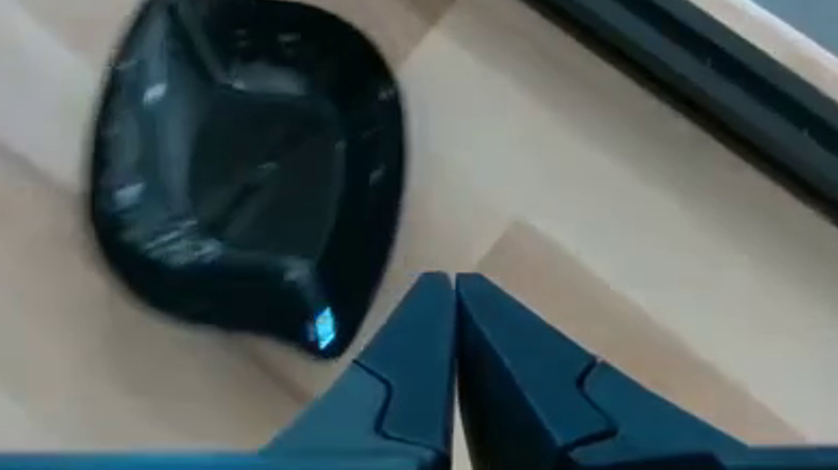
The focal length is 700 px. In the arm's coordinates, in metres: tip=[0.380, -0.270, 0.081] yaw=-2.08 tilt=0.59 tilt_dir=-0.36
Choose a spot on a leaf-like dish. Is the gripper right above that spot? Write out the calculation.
Leaf-like dish: at (351, 314)
Where the gripper would land: (469, 325)
Gap right in the picture ≈ -0.029 m
Gap up in the picture ≈ 0.002 m
Picture right, in the arm's axes = (cos(yaw), sin(yaw)) = (cos(-2.08), sin(-2.08)) = (-0.487, -0.873)
Picture up, in the arm's axes = (-sin(yaw), cos(yaw)) = (0.873, -0.487)
Move = gap right × picture right + gap up × picture up = -0.029 × (-0.487, -0.873) + 0.002 × (0.873, -0.487) = (0.016, 0.024) m
Goal = tip + move = (0.380, -0.270) + (0.016, 0.024) = (0.396, -0.246) m
Distance to move = √(0.016² + 0.024²) = 0.029 m
Lined up (within 0.02 m)? 0.029 ≥ 0.02, so no
